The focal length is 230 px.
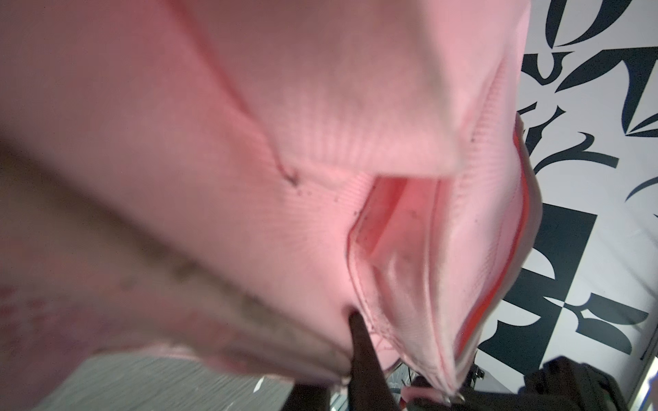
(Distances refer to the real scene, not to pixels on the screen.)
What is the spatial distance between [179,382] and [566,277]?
769 mm

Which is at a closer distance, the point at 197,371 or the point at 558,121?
the point at 197,371

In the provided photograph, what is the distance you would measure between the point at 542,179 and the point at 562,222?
0.10 m

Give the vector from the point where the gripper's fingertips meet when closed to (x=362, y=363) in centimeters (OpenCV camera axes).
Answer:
(0.8, -0.6, -2.7)

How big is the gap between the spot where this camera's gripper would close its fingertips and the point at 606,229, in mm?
725

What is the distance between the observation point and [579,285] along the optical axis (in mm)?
537

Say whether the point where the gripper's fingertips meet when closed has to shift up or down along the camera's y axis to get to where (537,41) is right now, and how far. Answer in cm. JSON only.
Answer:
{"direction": "up", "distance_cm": 40.5}

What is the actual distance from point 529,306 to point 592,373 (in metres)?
0.63

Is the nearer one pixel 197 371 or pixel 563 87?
pixel 197 371

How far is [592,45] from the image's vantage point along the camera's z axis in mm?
505

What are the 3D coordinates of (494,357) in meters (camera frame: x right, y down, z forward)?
(0.443, 0.425, 0.648)

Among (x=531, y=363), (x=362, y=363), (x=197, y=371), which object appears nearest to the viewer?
(x=362, y=363)

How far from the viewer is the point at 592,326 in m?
0.53

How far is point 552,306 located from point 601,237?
0.19 metres

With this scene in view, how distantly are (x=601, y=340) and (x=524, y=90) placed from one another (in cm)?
57.4

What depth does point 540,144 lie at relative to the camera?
565 millimetres

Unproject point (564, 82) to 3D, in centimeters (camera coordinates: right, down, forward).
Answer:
(53.1, -25.0, 53.6)

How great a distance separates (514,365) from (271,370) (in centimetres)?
83.3

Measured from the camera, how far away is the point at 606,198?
0.50 m

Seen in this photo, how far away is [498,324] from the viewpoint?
2.093 feet

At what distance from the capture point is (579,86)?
521mm

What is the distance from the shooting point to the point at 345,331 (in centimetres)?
8.7

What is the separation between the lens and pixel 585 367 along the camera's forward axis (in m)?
0.12

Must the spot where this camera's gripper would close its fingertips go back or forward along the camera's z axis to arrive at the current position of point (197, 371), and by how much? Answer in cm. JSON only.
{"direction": "forward", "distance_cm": 3.9}

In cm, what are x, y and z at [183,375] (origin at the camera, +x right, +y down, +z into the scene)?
(-8.5, 9.3, 12.7)

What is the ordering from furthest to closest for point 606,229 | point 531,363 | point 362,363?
point 531,363, point 606,229, point 362,363

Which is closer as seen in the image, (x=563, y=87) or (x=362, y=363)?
(x=362, y=363)
